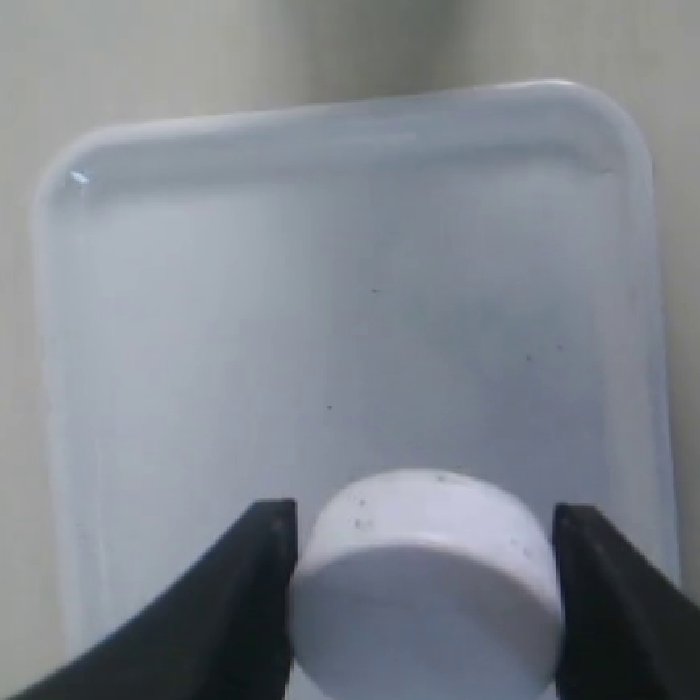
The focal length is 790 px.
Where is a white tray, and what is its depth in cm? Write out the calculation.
Position in the image: (302, 302)
Edge pixels: (49, 393), (660, 329)
Size in pixels = sqrt((660 - 49)^2 + (393 - 329)^2) = 614 px
Actual size: about 19.2 cm
Distance = focal length * actual size / size in pixels = 790 * 19.2 / 614 = 24.7 cm
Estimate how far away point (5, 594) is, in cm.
25.9
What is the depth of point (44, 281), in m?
0.249
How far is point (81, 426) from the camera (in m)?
0.253
